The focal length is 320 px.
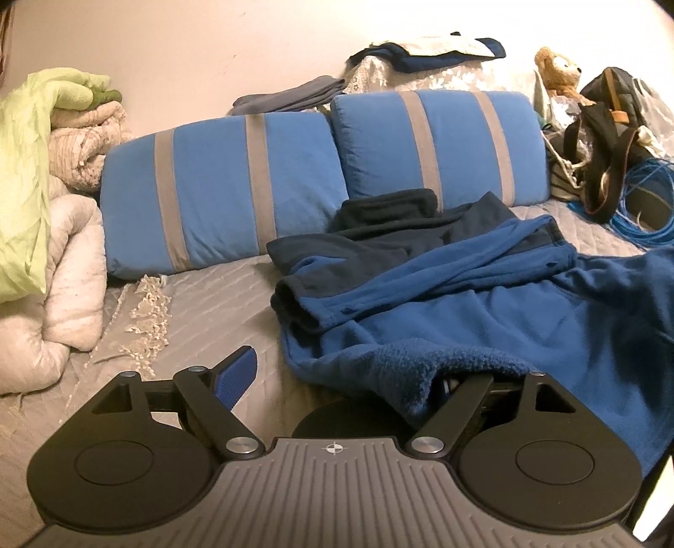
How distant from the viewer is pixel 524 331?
0.947 ft

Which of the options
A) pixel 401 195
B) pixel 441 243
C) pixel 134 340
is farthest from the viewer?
pixel 401 195

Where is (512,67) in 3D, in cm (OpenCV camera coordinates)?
(55.3, -66.3, 66.7)

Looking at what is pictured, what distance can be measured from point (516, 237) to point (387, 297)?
244 mm

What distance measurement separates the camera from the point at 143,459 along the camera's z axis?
0.159ft

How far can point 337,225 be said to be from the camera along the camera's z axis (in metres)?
0.621

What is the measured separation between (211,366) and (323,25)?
0.973 meters

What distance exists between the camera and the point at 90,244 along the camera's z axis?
0.450m

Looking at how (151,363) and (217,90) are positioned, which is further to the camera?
(217,90)

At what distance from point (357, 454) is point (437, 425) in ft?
0.070

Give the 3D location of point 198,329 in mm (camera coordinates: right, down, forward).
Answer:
(-202, 71, 429)

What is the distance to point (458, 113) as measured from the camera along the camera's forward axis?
60.5 cm

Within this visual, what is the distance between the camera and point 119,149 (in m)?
0.528

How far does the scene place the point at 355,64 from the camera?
0.755m

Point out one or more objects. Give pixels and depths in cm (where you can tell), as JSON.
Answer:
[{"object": "blue cable coil", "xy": [640, 211]}, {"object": "grey quilted bed", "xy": [219, 304], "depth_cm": 49.3}, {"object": "black bag", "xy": [607, 127]}, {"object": "blue fleece jacket", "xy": [485, 321], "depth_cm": 31.0}, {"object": "teddy bear", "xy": [556, 72], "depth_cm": 70.2}]

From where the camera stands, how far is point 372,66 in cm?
65.4

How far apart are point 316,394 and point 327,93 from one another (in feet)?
2.260

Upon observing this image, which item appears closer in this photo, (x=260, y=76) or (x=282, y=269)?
(x=282, y=269)
